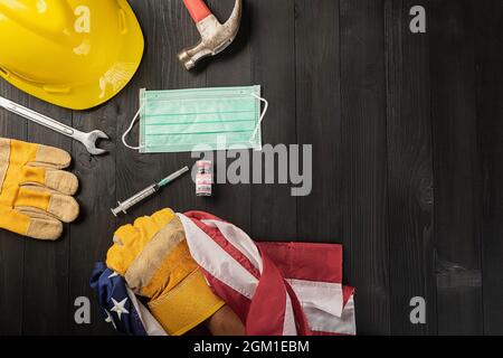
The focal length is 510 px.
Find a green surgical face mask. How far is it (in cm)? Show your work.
Position in the image: (199, 120)
Opposite edges: (130, 125), (264, 114)
Apparent size = sqrt((264 - 130)^2 + (125 - 114)^2) = 134 px
Physical size: about 19.4 cm
Depth = focal length * physical size / apparent size = 510 * 19.4 / 134 = 73.8 cm
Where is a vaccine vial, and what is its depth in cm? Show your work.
Position in the image: (203, 178)
Opposite edges: (203, 196), (205, 160)
Apparent size = sqrt((205 - 203)^2 + (196 - 160)^2) = 36 px
Physical size: about 5.0 cm
Depth = focal length * physical size / apparent size = 510 * 5.0 / 36 = 70.8 cm
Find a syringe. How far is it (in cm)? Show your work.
Position in the image: (146, 192)
Opposite edges: (112, 213), (188, 167)
Apparent size = sqrt((188 - 112)^2 + (213 - 167)^2) = 89 px
Physical size: about 12.7 cm
Depth = focal length * physical size / apparent size = 510 * 12.7 / 89 = 72.8 cm
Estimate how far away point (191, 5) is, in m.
0.71
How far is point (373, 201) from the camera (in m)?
0.71
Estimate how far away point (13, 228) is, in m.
0.71
